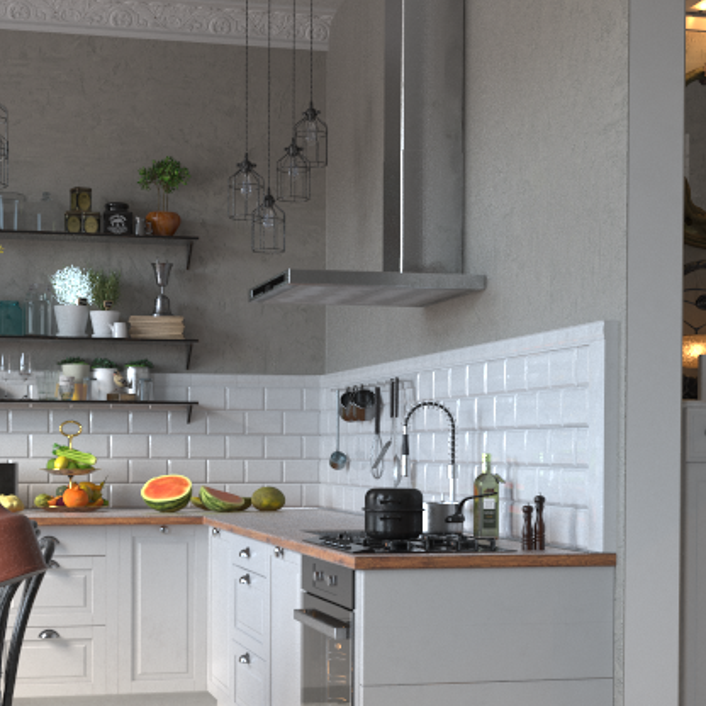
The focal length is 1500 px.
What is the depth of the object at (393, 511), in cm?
438.6
